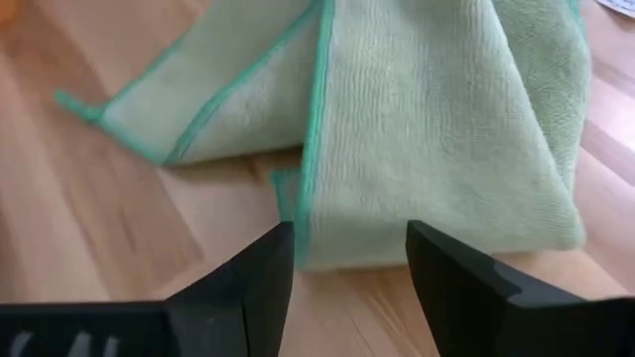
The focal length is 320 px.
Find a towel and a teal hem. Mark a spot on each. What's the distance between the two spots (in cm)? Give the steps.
Towel: at (429, 100), depth ~ 13.3 cm
Teal hem: at (318, 94), depth ~ 12.9 cm
Offset across the image ~ 4.5 cm
Depth offset = 13.3 - 12.9 = 0.4 cm
Distance = sqrt(offset across the image**2 + depth offset**2) = sqrt(4.5**2 + 0.4**2) = 4.5 cm
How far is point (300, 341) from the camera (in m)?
0.137
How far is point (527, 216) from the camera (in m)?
0.126
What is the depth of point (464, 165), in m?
0.129
